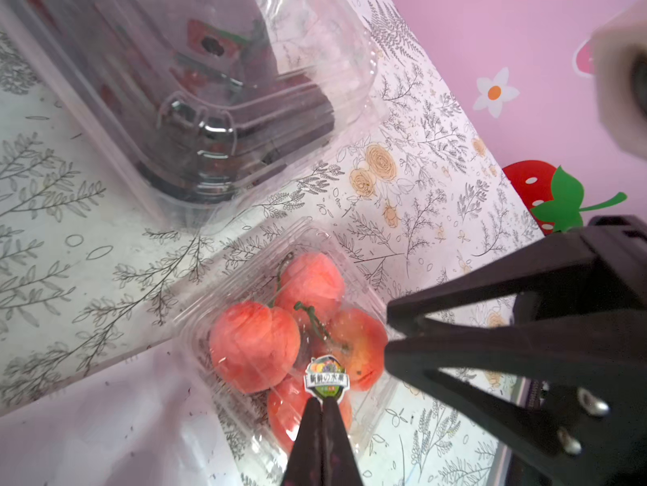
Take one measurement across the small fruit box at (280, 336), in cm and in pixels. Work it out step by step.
True size ≈ 12.5 cm
Edges: (233, 273), (365, 448)
Size in pixels = √((365 - 233)² + (448 - 273)²) = 219 px
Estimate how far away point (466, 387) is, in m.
0.113
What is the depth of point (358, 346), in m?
0.131
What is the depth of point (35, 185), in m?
0.126
